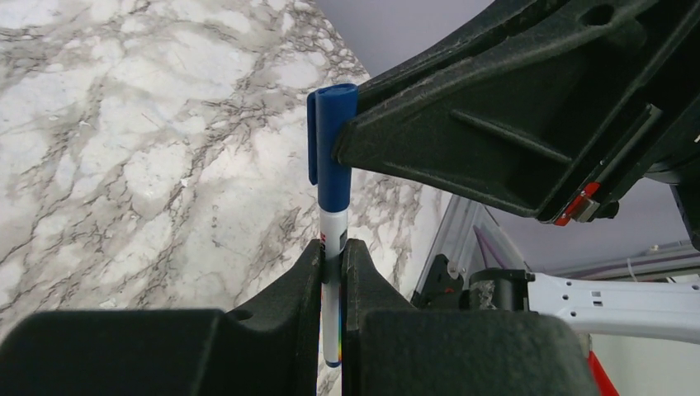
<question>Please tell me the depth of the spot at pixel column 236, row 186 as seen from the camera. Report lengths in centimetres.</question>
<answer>37.6 centimetres</answer>
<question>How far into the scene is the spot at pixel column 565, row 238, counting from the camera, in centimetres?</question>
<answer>70.3 centimetres</answer>
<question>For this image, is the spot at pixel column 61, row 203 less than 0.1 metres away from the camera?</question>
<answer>no</answer>
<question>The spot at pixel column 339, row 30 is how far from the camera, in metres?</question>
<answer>0.619 metres</answer>
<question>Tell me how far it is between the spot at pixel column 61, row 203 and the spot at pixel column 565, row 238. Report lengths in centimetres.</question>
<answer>77.8 centimetres</answer>
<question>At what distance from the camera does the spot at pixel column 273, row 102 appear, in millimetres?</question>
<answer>445 millimetres</answer>
